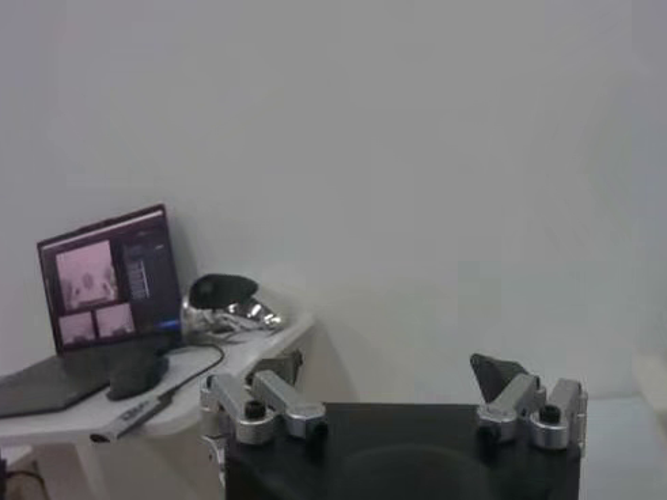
| distance camera to pixel (174, 193) | 35.1 in |
| Euclidean distance pixel (87, 151) to pixel (582, 476) | 40.9 in |
| measured distance pixel (576, 194) to pixel (410, 275) | 10.9 in |
